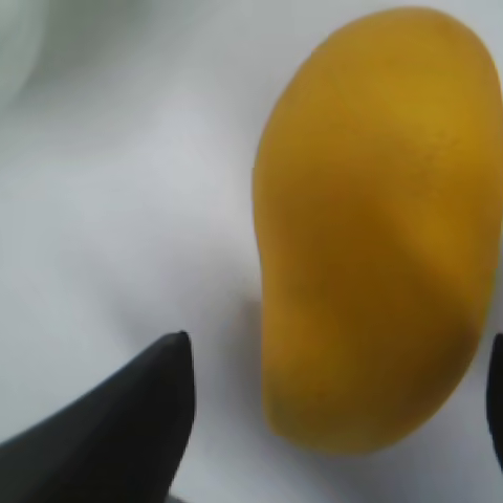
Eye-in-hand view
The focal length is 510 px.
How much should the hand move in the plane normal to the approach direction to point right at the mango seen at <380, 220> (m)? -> 0.009 meters to the right; 0.038 meters up
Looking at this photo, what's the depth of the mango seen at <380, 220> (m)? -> 0.113 meters
